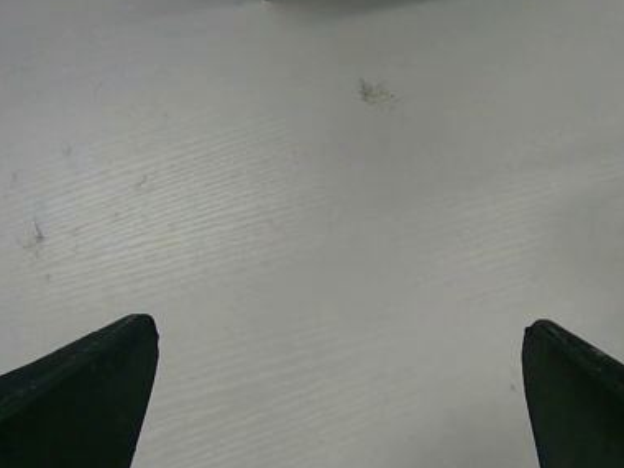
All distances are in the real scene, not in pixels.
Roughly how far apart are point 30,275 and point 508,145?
0.269 meters

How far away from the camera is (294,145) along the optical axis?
0.356 meters

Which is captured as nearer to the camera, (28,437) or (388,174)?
(28,437)

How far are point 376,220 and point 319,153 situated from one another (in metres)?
0.049

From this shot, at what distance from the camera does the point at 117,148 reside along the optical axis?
1.164 ft

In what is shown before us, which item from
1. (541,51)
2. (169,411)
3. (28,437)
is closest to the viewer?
(28,437)

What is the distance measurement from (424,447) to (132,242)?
19.1cm

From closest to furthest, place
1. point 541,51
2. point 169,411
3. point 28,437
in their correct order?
point 28,437 → point 169,411 → point 541,51

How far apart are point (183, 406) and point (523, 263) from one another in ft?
0.656

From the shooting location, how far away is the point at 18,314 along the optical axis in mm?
344

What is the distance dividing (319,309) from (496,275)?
0.100 m

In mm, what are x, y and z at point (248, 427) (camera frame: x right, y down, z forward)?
(-33, 102, 338)

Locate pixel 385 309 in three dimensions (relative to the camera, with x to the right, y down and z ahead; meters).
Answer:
(0.040, 0.041, 0.347)

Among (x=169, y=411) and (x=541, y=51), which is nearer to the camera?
(x=169, y=411)

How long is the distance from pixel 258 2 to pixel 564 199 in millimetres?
204

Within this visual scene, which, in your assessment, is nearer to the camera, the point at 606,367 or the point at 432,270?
the point at 606,367

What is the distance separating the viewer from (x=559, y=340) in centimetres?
12.1

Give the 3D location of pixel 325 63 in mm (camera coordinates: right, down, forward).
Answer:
(8, -95, 362)

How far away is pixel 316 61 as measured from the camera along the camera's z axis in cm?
36.2

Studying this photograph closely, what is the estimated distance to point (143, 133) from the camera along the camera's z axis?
0.356 m

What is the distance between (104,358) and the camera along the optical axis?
12.3cm

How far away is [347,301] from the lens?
34.7cm

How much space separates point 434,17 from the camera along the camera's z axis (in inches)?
14.41
